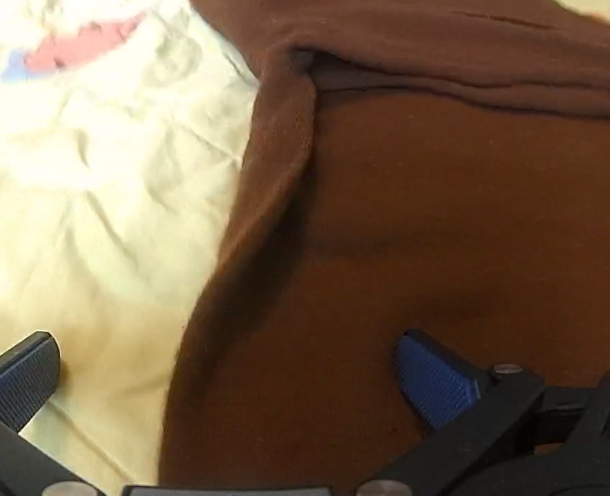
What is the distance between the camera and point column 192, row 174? around 7.9 in
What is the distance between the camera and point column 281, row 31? around 9.4 in
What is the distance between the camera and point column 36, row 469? around 2.5 in
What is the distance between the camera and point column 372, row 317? around 6.4 in
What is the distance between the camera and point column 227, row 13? around 10.4 in
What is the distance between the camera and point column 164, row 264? around 6.7 in
